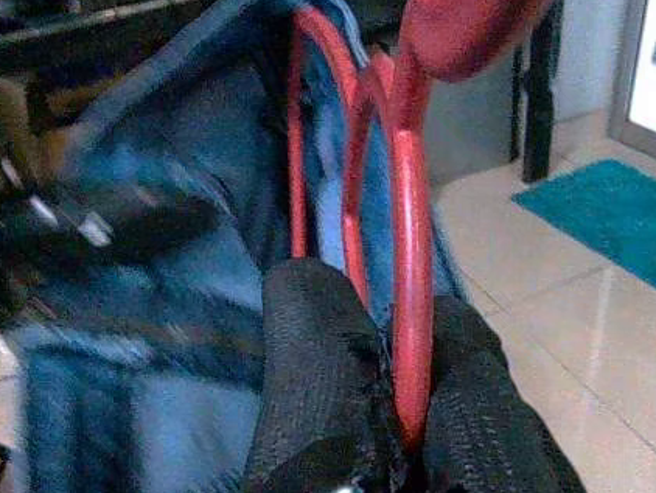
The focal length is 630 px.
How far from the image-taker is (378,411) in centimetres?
6.3

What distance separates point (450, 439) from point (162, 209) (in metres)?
0.157

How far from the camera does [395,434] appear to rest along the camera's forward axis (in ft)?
0.207

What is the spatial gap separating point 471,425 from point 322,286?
3.0 centimetres

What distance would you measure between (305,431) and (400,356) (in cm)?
1.3

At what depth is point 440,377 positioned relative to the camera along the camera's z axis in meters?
0.070

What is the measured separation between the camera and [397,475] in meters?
0.060

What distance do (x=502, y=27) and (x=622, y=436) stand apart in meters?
1.073

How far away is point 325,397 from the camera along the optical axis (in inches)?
2.53

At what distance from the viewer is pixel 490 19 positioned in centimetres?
5.4

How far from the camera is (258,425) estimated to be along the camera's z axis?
0.214ft

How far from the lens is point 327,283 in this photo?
8.7 centimetres

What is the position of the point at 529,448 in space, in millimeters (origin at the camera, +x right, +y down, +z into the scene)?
(20, 20, 60)

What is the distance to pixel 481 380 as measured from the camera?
68 millimetres

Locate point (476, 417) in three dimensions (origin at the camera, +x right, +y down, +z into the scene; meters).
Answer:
(0.015, 0.018, 0.063)

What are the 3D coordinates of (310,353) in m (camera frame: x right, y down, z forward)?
(-0.002, 0.012, 0.070)
